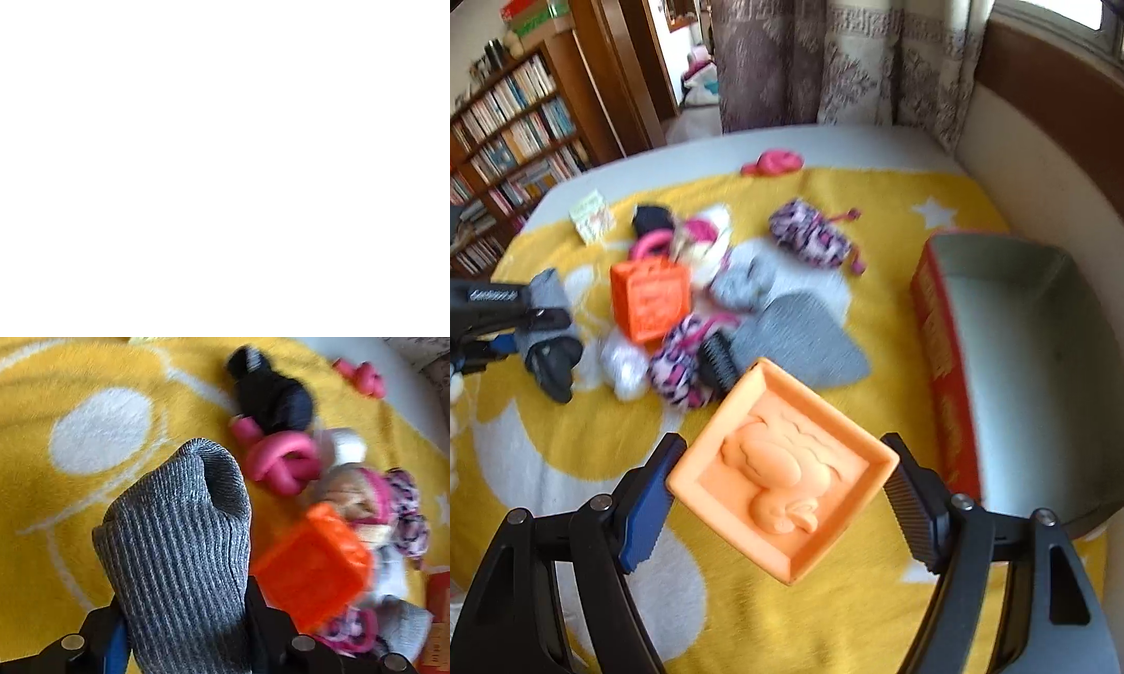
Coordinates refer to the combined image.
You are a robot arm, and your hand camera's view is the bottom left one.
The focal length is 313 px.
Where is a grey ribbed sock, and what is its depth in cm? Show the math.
Position in the image: (185, 551)
Edges: (113, 590), (248, 581)
Span in the image = √((248 - 113)² + (590 - 581)²) = 135 px
True span ≈ 4.5 cm
Distance = focal length × true span / span in the image = 313 × 4.5 / 135 = 10.4 cm
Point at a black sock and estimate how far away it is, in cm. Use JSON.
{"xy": [271, 394], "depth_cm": 20.6}
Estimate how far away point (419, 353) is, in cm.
40.1
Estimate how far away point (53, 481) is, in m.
0.179
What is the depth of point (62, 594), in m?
0.165
